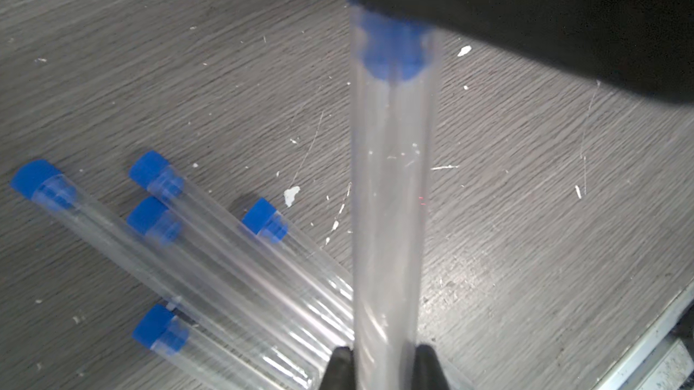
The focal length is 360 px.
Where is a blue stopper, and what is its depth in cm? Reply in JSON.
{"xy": [263, 220], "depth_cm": 18.4}
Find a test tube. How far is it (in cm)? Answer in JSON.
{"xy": [176, 340], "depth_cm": 17.1}
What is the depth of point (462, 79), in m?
0.232
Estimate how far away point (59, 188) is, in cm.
16.3
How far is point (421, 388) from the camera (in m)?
0.077
